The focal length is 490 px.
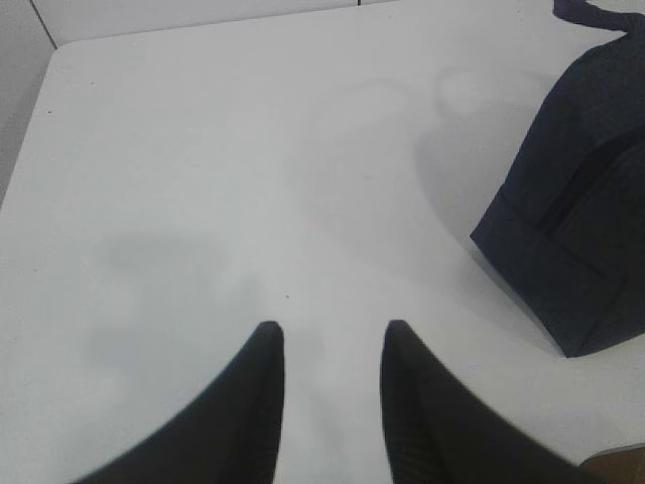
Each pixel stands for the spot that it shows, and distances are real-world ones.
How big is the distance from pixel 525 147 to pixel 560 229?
0.054m

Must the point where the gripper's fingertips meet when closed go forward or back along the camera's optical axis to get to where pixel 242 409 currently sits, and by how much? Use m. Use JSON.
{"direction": "back", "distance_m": 0.040}

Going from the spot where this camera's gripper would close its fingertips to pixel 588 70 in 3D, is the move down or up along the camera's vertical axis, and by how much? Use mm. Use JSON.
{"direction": "up", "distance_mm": 120}

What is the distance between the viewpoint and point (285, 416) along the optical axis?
1.154 feet

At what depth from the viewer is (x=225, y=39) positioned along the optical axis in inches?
25.42

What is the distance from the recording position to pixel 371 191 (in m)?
0.474

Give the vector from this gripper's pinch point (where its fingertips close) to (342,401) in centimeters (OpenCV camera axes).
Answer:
(1.1, 9.0, 23.6)

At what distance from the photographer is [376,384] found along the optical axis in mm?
362

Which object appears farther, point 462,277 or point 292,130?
point 292,130

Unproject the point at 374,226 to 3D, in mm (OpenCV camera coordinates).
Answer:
(47, 0, 448)

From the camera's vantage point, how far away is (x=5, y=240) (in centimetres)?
46.4

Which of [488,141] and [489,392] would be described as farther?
[488,141]

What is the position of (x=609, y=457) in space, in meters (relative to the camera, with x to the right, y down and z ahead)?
(0.186, 0.150, 0.324)

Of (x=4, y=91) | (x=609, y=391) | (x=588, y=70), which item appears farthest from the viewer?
(x=4, y=91)

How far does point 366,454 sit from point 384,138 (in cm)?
30.6

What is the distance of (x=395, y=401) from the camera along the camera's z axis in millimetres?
99

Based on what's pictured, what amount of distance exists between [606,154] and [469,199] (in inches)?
7.97

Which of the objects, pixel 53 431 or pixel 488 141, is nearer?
pixel 53 431

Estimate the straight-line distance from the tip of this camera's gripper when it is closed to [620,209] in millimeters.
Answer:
216

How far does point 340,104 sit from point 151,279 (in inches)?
10.92

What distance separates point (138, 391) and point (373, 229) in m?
0.230

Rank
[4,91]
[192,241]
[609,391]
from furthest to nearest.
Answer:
1. [4,91]
2. [192,241]
3. [609,391]

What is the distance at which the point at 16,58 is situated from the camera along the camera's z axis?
0.626 meters

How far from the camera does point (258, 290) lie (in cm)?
41.4

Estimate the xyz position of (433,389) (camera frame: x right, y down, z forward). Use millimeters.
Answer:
(19, 28, 86)

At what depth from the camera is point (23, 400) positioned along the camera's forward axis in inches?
14.54

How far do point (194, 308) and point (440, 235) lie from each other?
0.220 m
